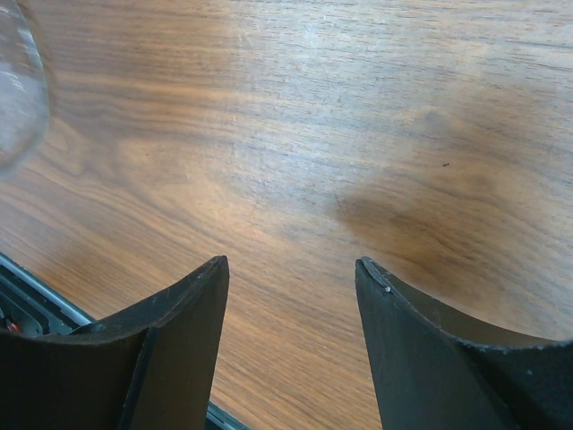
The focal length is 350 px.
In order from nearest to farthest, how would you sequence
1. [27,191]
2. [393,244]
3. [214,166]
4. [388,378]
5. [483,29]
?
[388,378]
[483,29]
[393,244]
[214,166]
[27,191]

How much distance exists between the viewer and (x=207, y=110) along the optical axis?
8.21 inches

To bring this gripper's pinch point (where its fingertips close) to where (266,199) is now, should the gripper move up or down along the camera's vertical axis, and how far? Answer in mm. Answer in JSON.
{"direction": "up", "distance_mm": 30}

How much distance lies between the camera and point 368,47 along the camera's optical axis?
0.154 meters

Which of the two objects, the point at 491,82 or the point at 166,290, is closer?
the point at 166,290

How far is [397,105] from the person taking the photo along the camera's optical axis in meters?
0.155

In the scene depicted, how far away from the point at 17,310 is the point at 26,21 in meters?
0.328

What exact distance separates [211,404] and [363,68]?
0.280 m

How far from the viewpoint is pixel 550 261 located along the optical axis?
14.3cm

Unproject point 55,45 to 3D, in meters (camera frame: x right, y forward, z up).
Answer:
(-0.179, 0.262, 0.132)

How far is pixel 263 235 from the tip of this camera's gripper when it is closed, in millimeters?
68

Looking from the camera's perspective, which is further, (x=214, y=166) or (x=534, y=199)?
(x=214, y=166)

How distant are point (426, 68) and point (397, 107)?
0.019 metres

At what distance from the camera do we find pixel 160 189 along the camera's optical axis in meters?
0.249

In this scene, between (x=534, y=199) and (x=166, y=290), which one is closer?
(x=166, y=290)

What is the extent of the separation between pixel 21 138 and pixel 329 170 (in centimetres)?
31.3

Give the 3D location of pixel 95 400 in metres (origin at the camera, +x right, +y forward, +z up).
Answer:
(-0.032, 0.056, -0.029)

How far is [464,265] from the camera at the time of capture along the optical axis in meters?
0.161

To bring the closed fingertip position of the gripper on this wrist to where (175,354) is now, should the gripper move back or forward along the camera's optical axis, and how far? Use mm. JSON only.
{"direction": "back", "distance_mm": 65}

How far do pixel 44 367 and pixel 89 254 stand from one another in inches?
12.57

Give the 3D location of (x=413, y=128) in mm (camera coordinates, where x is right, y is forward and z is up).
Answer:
(53, 155, 41)

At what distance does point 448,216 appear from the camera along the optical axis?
158mm

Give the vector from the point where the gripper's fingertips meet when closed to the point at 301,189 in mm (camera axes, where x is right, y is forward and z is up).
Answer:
(6, 42, 35)

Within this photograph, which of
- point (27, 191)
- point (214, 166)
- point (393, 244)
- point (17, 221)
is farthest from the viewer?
point (17, 221)

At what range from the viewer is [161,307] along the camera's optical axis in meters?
0.089

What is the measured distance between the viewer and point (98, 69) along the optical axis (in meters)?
0.246

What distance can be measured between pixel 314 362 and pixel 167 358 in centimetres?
16.1
